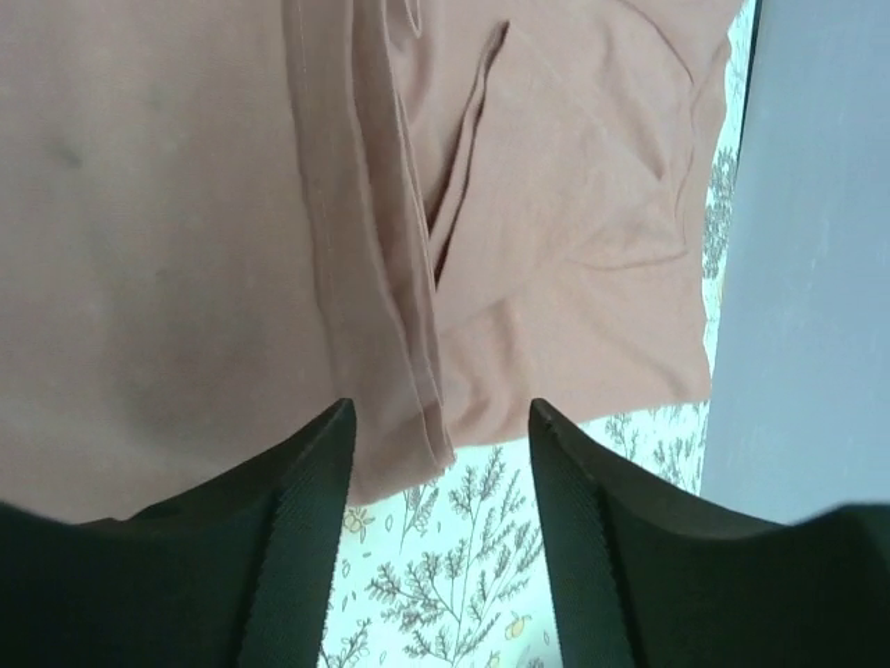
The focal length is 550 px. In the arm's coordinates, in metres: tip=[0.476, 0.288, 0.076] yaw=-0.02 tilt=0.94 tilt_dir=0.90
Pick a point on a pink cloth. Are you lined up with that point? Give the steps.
Pink cloth: pixel (424, 209)
Going straight down, the gripper lands at: (338, 371)
Offset right in the image ≈ 0.038 m
Offset up in the image ≈ 0.057 m
Image right, in the arm's axes = (cos(yaw), sin(yaw)) = (cos(-0.02), sin(-0.02)) = (1.000, -0.020)
Image up, in the arm's axes = (-sin(yaw), cos(yaw)) = (0.020, 1.000)
Move = offset right × image right + offset up × image up = 0.038 × (1.000, -0.020) + 0.057 × (0.020, 1.000) = (0.039, 0.056) m
New position = tip + move = (0.476, 0.288) + (0.039, 0.056) = (0.515, 0.344) m
Distance to move = √(0.039² + 0.056²) = 0.068 m
Lined up (within 0.02 m)? 0.068 ≥ 0.02, so no
